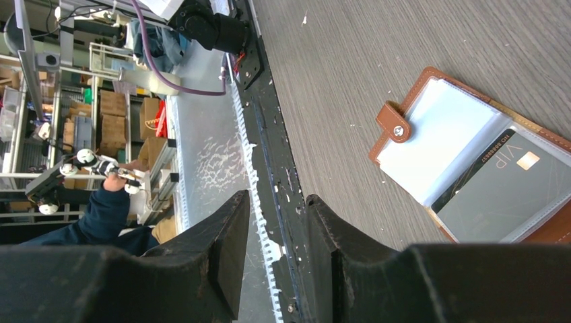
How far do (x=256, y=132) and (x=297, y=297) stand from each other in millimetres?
275

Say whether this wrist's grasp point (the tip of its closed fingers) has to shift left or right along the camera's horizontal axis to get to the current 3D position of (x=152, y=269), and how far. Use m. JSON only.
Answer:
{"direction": "left", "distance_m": 0.016}

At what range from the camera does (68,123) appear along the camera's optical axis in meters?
3.356

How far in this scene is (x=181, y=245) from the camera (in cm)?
8.1

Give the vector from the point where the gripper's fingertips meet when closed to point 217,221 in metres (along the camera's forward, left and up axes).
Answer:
(-0.046, 0.020, -0.002)

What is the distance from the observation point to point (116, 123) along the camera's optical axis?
12.490ft

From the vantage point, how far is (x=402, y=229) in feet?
0.940

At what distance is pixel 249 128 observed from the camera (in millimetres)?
536

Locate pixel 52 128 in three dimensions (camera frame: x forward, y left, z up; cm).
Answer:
(335.9, 267.4, 42.3)

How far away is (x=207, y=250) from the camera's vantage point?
0.251 feet

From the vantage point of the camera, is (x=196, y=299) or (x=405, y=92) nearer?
(x=196, y=299)

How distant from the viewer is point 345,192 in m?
0.347

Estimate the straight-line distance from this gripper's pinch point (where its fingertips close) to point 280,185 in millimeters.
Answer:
305

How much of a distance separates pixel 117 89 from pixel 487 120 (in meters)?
4.645

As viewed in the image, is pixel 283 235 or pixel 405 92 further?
pixel 283 235

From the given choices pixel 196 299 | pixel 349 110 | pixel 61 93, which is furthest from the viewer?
pixel 61 93

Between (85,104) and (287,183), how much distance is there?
13.817ft

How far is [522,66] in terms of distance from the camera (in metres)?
0.214

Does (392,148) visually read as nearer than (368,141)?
Yes

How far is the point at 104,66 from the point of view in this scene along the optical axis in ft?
13.985

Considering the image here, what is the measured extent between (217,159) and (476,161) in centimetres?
51.6

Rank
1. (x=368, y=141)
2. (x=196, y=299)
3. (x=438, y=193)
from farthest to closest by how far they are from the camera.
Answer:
(x=368, y=141) → (x=438, y=193) → (x=196, y=299)

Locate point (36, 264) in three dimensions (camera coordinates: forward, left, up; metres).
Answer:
(0.033, 0.028, -0.011)

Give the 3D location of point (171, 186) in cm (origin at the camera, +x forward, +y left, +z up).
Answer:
(88.0, 33.5, -6.6)

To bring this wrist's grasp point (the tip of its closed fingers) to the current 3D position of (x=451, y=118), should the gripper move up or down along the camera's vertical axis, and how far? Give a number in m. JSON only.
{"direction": "up", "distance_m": 0.056}

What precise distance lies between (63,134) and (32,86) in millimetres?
3212

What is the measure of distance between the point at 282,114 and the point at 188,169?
0.433 metres
